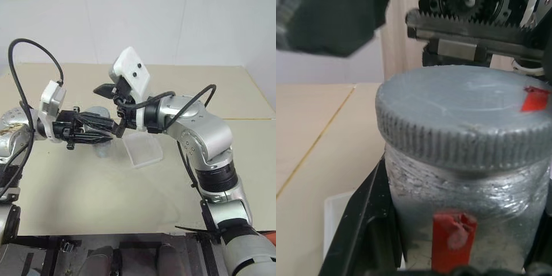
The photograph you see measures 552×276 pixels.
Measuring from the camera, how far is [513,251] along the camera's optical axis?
0.060m

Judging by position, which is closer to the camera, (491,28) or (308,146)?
(491,28)

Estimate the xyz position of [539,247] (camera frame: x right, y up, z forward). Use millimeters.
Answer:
(36, -32, 63)

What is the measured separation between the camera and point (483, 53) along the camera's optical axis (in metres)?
0.093

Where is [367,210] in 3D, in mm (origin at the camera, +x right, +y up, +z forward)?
(-12, -20, 62)

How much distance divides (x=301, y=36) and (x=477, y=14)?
69 mm

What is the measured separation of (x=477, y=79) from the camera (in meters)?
0.065

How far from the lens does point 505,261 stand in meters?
0.061

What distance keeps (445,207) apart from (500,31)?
77 millimetres

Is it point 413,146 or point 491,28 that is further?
point 491,28

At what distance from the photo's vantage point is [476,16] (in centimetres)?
9.5

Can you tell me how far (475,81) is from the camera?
6.4 centimetres

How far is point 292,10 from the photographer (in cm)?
6.8

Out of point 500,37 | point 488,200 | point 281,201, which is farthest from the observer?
point 281,201

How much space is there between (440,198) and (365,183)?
0.028 m

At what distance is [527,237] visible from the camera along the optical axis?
0.059 m

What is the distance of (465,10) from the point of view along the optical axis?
95 millimetres

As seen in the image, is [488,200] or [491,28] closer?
[488,200]

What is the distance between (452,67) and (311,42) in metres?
0.046

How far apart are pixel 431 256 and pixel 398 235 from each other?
0.037 ft

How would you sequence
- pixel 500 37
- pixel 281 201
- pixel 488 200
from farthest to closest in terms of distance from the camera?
pixel 281 201 > pixel 500 37 > pixel 488 200

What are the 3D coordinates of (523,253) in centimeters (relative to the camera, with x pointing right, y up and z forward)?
(3.1, -3.3, 6.2)

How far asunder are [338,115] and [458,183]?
463 mm
